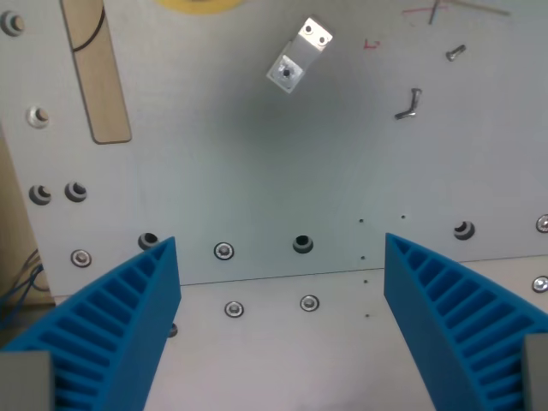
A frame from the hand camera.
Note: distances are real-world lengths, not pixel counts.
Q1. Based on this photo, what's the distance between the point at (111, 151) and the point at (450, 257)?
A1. Best guess: 30.2 centimeters.

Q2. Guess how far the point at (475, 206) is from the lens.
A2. Close to 44.0 centimeters.

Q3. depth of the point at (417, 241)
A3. Estimated at 45.2 centimeters.

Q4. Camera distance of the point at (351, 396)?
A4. Depth: 50.9 centimeters.

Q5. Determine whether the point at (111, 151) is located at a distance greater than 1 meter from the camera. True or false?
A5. False.

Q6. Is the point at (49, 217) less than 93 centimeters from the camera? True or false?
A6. True.

